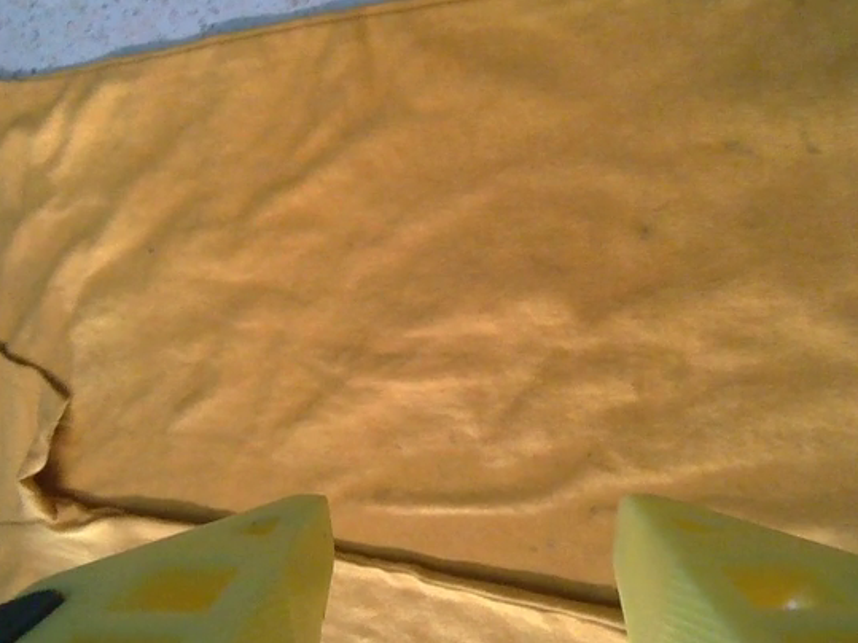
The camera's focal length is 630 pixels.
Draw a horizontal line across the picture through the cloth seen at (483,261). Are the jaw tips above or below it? In the picture, the jaw tips are below the cloth seen at (483,261).
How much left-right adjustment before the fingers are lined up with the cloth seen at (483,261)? Roughly 4 mm right.
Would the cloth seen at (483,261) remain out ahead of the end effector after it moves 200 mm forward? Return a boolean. False
